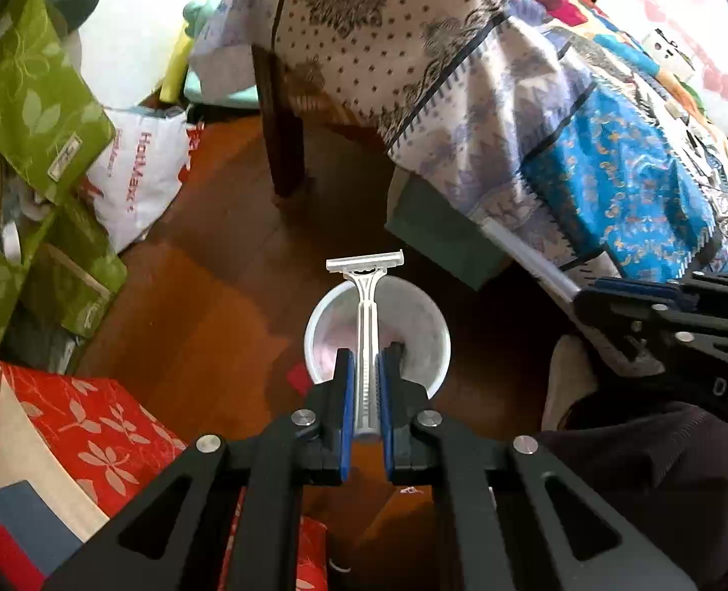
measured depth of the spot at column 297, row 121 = 0.433m.
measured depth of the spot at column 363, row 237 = 0.611m.
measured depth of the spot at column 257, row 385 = 0.506m.
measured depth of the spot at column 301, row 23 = 0.215m.
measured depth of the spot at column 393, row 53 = 0.209m.
